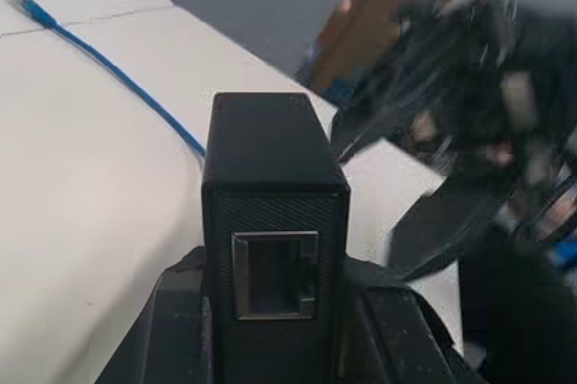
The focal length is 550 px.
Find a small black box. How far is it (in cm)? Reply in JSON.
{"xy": [274, 185], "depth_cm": 7.4}
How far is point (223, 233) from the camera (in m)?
0.08
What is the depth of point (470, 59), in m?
0.18
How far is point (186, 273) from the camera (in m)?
0.08
